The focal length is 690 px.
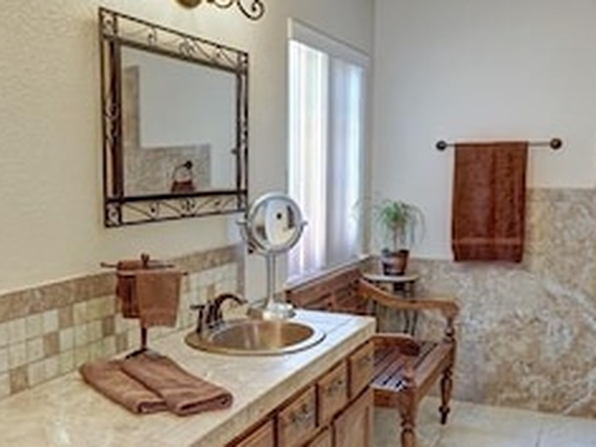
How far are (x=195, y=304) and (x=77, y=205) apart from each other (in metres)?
0.70

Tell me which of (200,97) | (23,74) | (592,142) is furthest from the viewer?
(592,142)

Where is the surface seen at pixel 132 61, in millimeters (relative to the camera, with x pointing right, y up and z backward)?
(-516, 489, -2076)

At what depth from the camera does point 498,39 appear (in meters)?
4.08

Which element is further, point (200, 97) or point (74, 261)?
point (200, 97)

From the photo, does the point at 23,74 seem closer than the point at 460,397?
Yes

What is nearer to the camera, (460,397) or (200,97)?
(200,97)

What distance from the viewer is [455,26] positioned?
4143mm

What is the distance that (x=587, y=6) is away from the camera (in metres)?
3.92

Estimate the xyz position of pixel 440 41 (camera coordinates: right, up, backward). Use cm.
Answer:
(78, 104, -418)

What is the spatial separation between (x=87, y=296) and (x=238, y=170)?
1003 millimetres

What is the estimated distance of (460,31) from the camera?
4.13m

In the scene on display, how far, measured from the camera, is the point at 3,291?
161 cm

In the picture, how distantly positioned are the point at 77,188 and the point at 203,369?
0.62 m

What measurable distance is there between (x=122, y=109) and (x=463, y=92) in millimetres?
2605

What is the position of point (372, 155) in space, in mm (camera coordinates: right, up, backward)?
(419, 409, -4364)

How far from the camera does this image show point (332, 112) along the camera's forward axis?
3770 millimetres

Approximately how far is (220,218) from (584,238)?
227 cm

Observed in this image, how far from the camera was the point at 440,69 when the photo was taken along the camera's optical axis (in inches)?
165

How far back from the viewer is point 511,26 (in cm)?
405

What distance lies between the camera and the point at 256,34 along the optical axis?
2.84 meters

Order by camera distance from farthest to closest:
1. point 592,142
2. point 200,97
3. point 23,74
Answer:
point 592,142 > point 200,97 > point 23,74

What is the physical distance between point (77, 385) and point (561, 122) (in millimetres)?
3160
